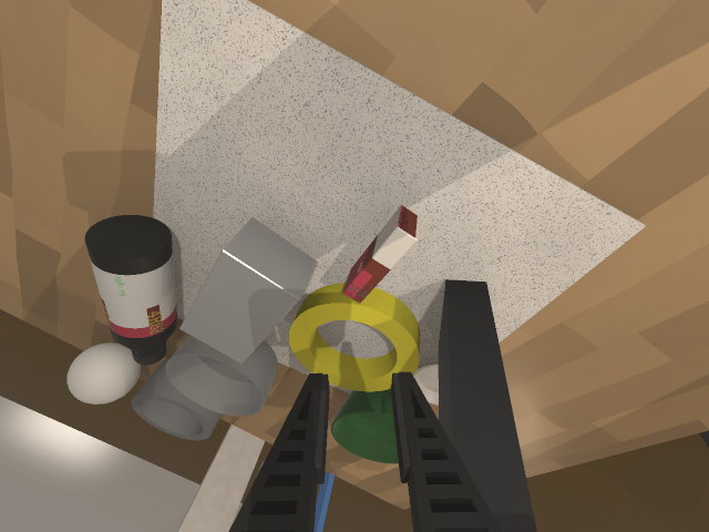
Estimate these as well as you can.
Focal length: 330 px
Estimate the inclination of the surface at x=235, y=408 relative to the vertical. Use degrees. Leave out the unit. 1
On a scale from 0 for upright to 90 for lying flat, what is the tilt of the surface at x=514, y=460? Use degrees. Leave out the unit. 0
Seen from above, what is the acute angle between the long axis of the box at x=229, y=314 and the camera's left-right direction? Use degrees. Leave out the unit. 55
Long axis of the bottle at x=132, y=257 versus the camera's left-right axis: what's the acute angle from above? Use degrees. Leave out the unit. 73
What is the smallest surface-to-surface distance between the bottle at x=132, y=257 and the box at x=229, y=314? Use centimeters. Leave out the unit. 2
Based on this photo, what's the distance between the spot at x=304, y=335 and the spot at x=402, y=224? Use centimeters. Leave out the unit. 14
